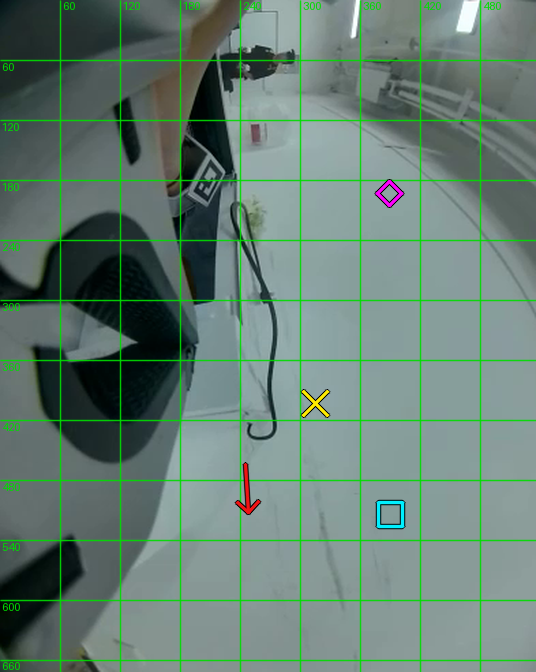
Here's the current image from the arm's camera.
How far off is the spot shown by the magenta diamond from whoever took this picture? 88.5 centimeters or so.
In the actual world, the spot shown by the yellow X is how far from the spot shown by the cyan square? That's roughly 34.5 centimeters.
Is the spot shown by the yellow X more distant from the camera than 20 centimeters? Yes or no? yes
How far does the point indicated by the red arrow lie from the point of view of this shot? 39.3 centimeters.
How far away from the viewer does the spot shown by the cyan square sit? Maybe 34.6 centimeters.
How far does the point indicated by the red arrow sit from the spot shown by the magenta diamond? Estimated: 147.7 centimeters.
